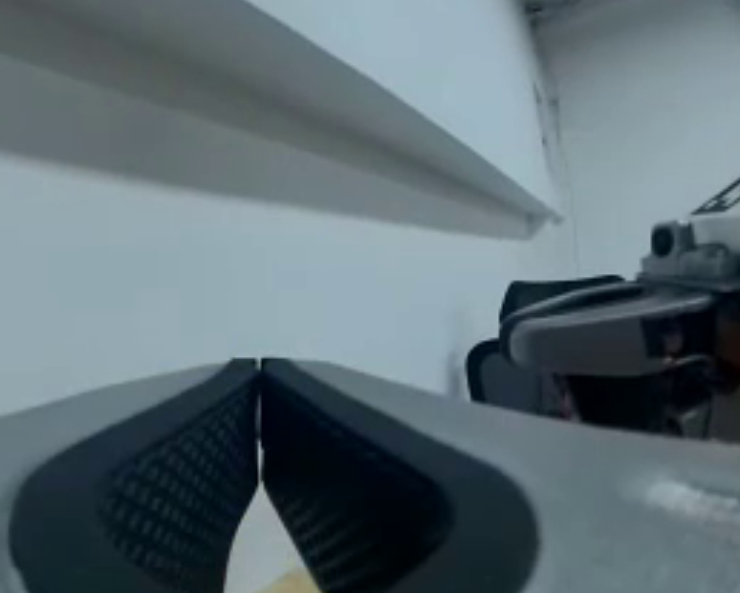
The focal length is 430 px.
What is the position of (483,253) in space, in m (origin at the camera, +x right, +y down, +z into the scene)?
(0.402, -0.141, 1.573)

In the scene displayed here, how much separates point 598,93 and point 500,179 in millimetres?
2160

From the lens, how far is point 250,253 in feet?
1.899

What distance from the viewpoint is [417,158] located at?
1.015 m

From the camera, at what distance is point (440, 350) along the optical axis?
1196mm

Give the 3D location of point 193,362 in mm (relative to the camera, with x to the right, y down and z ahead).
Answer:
(-204, 86, 503)

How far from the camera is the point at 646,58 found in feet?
8.406

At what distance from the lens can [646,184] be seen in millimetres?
2770

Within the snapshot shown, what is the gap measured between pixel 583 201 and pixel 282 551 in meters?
3.008

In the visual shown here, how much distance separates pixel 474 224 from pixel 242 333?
43.58 inches

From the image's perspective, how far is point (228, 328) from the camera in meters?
0.550

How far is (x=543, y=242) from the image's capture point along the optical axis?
2730 mm

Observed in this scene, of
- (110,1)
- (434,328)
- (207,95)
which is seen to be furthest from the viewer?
(434,328)

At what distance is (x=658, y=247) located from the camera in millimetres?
248

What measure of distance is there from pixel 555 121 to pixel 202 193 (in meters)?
3.067

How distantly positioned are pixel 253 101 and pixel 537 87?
7.727 ft

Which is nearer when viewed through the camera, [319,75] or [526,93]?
[319,75]

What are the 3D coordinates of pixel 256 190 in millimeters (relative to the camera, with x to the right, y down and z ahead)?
(-158, -145, 584)

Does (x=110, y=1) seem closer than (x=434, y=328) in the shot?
Yes

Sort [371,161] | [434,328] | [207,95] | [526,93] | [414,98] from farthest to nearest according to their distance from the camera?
[526,93]
[434,328]
[371,161]
[414,98]
[207,95]

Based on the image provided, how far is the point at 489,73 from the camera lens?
1.203 m

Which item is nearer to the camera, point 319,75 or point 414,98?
point 319,75

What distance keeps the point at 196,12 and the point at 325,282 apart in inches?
19.00
